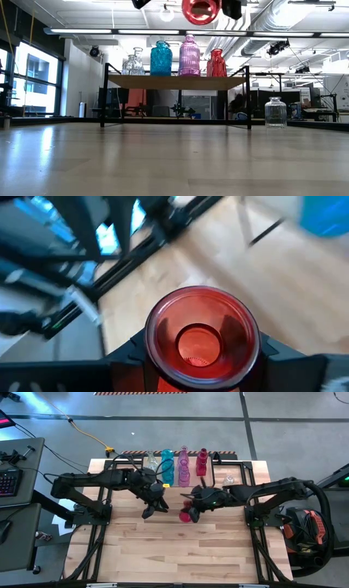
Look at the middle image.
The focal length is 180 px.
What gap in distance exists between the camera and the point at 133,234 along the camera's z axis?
709mm

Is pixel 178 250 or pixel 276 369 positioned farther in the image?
pixel 178 250

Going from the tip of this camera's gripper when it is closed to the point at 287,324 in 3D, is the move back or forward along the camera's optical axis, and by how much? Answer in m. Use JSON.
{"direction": "forward", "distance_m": 0.209}

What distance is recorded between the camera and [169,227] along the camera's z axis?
555mm

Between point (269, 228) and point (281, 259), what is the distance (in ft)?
0.32

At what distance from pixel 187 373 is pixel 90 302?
0.65m

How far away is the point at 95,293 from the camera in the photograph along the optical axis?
63.0cm

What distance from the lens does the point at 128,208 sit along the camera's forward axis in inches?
5.23

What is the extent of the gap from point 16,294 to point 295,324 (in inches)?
115.96

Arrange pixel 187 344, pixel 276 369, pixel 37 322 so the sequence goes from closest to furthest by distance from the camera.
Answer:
pixel 276 369
pixel 187 344
pixel 37 322

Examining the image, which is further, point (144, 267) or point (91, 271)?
point (91, 271)

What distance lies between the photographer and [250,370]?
6.5cm

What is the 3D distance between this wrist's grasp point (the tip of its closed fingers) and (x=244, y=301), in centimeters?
29.6

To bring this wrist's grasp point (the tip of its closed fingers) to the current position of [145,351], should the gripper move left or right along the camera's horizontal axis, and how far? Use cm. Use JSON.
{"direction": "left", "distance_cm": 2.3}

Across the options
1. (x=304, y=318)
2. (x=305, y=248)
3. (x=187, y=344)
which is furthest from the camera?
(x=305, y=248)

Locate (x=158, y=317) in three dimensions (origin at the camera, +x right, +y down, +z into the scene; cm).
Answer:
(-0.9, 1.0, 7.8)

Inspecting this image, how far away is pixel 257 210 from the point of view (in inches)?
18.23

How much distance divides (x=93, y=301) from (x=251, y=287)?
0.53 meters

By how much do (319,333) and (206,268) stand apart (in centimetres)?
27.2

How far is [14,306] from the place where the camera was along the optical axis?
2282 mm

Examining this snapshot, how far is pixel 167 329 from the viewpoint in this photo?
82 mm

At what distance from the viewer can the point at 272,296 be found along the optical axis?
0.35m

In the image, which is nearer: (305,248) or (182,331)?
(182,331)

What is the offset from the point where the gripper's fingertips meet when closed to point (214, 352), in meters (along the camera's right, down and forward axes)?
(0.007, 0.009, -0.024)

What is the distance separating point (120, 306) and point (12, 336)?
38.9 cm

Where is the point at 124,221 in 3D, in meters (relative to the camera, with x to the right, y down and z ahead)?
(-0.039, -0.052, 0.125)

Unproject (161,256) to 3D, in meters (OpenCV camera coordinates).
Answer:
(-0.054, -0.125, 0.573)
